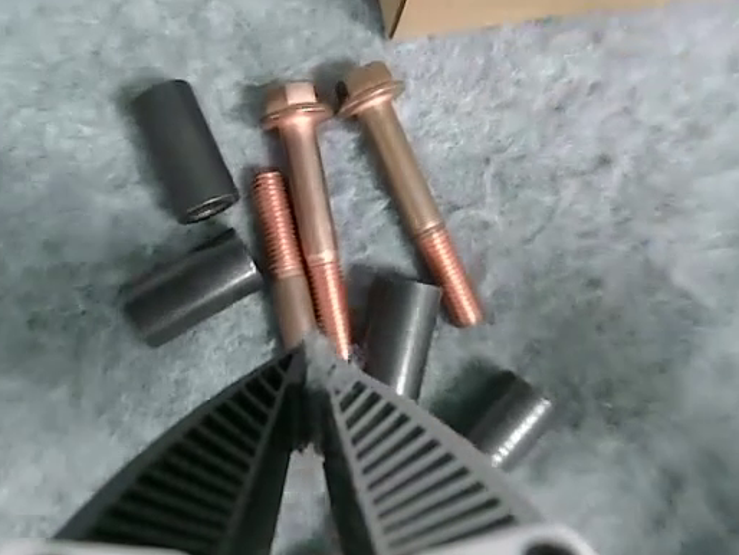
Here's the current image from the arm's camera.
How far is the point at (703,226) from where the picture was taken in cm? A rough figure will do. 19
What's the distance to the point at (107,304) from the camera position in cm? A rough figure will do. 17
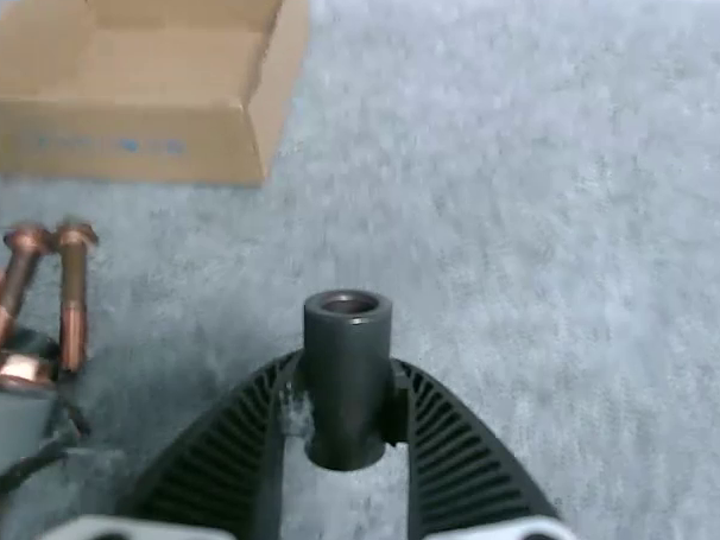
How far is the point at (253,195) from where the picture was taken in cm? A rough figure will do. 28
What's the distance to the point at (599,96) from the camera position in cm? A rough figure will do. 31
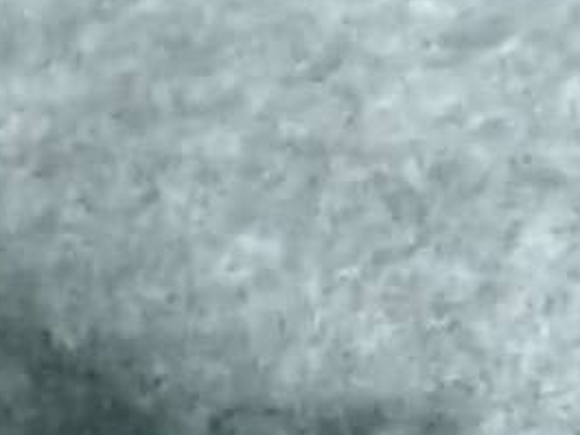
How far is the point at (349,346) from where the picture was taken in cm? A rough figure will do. 14
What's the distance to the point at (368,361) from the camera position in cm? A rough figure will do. 14
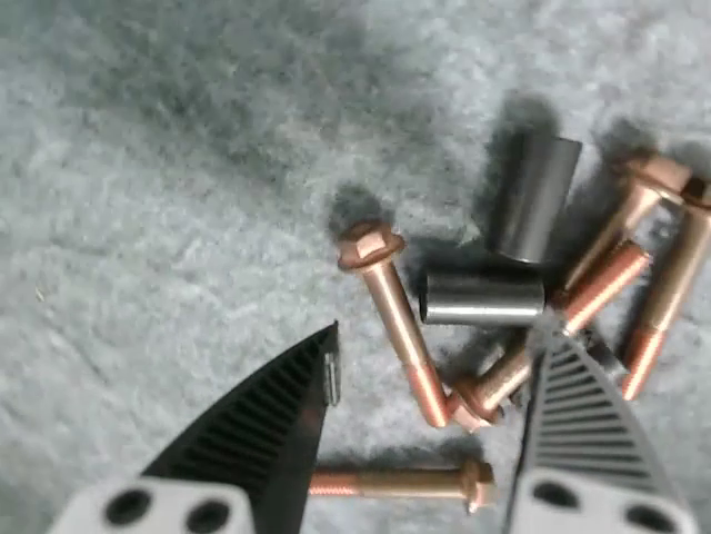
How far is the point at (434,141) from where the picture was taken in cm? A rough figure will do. 15
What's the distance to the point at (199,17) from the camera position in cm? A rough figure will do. 14
